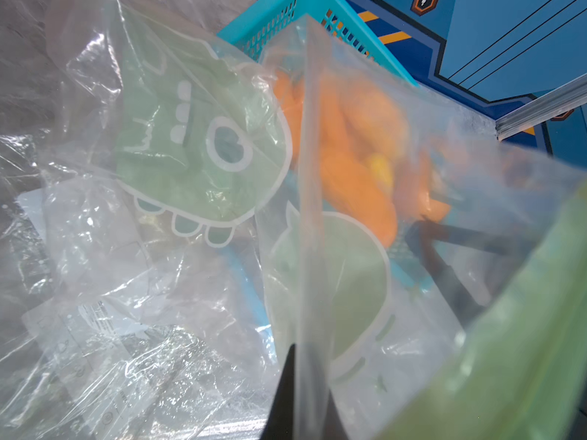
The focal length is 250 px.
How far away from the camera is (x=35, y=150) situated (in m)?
0.262

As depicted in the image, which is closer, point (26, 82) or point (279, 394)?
point (279, 394)

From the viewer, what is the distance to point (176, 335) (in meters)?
0.279

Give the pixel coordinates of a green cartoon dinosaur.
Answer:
[195,152]

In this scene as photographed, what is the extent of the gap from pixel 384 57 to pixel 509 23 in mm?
303

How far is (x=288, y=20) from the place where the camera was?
334 mm

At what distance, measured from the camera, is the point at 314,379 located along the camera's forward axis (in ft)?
0.244

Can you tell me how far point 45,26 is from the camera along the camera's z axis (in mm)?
287

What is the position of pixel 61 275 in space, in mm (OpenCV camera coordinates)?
(-222, 49, 250)

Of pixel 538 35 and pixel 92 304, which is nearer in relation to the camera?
pixel 92 304

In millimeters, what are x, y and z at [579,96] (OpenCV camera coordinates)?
(664, -269, 544)

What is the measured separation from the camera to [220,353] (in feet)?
0.956

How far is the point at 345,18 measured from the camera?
13.46 inches

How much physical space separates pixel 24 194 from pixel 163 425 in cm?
25.4

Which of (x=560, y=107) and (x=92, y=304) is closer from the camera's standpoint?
(x=92, y=304)

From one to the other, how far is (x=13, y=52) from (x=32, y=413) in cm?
33.3

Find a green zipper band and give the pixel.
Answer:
[534,305]

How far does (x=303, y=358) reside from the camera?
82mm

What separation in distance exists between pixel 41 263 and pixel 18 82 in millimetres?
179
